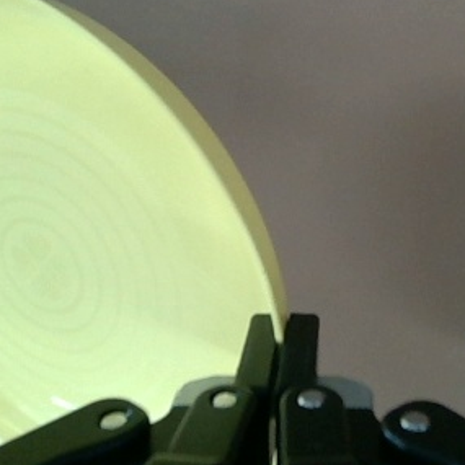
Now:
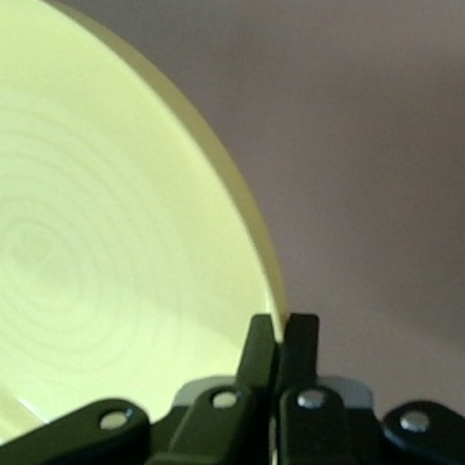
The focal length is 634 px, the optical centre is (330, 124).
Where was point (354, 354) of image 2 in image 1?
[360, 328]
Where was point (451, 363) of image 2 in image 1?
[446, 325]
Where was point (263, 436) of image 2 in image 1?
on the gripper
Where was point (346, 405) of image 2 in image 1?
on the gripper
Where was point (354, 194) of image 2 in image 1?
[354, 178]
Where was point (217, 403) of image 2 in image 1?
on the gripper
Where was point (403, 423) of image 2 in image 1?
on the gripper
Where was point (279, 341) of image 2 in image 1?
on the gripper
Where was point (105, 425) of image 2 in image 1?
on the gripper
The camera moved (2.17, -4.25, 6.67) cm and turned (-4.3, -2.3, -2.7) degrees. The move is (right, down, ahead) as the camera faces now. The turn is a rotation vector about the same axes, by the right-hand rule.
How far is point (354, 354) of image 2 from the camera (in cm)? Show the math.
Match in image 1: (360, 328)
Lens distortion: small
Corrected for the turn = (360, 328) rotated by (4.3, 2.3, 2.7) degrees = (376, 279)
Parallax in y = 279 − 354 = -75 px
Pixels from centre = 279 − 124 = 155 px
Depth = (focal length × move down − pixels from centre × move ahead) ÷ parallax = (634 × (-4.25) − 155 × 6.67) ÷ (-75) = (-2694.5 − 1033.85) ÷ (-75) = -3728.35 ÷ (-75) = 49.7 cm
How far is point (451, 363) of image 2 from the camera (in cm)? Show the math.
Match in image 1: (446, 325)
Lens distortion: small
Corrected for the turn = (446, 325) rotated by (4.3, 2.3, 2.7) degrees = (461, 281)
Parallax in y = 281 − 363 = -82 px
Pixels from centre = 281 − 124 = 157 px
Depth = (focal length × move down − pixels from centre × move ahead) ÷ parallax = (634 × (-4.25) − 157 × 6.67) ÷ (-82) = (-2694.5 − 1047.19) ÷ (-82) = -3741.69 ÷ (-82) = 45.6 cm
